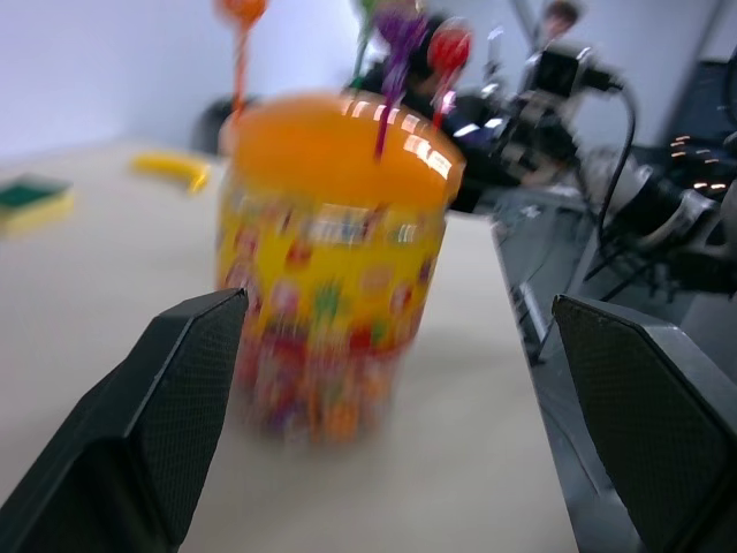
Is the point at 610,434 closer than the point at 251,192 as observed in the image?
Yes

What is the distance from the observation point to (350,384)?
252mm

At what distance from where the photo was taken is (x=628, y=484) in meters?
0.07

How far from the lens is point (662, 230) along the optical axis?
0.40 metres

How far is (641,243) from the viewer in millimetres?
412

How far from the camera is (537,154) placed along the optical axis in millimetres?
409

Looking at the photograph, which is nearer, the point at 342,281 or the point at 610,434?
the point at 610,434

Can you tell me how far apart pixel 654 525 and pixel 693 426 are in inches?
0.72

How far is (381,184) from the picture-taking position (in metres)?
0.21

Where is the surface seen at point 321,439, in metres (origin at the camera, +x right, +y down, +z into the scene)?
(-0.028, 0.098, 0.276)

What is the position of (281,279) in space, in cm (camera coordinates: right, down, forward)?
(-4.3, 0.1, 22.9)

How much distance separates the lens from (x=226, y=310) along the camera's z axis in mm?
89

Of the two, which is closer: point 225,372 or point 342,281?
point 225,372

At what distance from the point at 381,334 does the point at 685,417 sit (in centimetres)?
18.2

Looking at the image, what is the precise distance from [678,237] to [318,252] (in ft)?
1.13

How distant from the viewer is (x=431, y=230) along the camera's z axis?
0.23 meters

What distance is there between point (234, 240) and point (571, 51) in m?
0.31

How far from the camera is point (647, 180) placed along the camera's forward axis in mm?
392

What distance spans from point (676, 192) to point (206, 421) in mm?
443

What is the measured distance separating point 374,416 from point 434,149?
0.16 m

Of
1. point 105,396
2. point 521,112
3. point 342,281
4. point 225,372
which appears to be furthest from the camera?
point 521,112

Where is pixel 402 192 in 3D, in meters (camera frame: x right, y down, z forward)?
(0.016, -0.039, 0.210)

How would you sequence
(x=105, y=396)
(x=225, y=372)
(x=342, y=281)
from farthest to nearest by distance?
(x=342, y=281) → (x=225, y=372) → (x=105, y=396)
